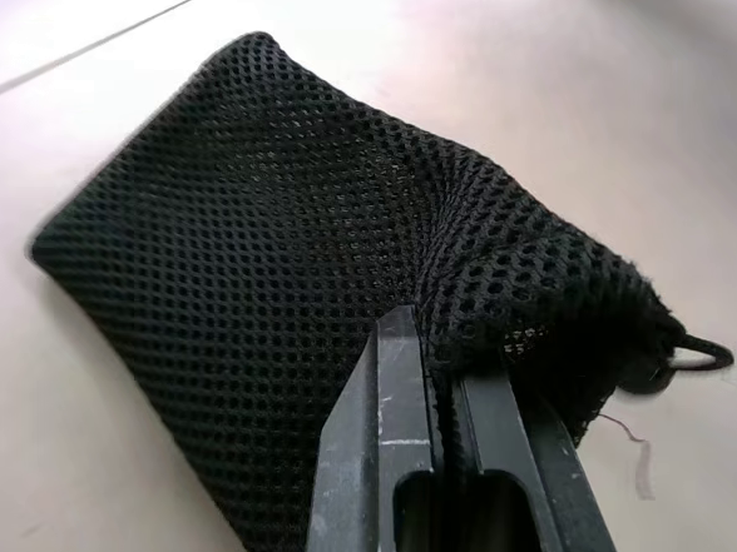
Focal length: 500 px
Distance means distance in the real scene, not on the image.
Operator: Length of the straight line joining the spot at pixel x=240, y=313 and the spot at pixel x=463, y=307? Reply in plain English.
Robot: 6.9 cm
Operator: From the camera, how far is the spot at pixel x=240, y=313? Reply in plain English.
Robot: 12.2 cm or so.
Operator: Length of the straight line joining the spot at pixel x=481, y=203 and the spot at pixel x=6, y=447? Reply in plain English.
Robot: Roughly 13.0 cm.
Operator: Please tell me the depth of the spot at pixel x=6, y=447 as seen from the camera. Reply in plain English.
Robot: Depth: 12.3 cm.
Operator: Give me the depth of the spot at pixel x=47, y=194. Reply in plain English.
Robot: About 16.3 cm.
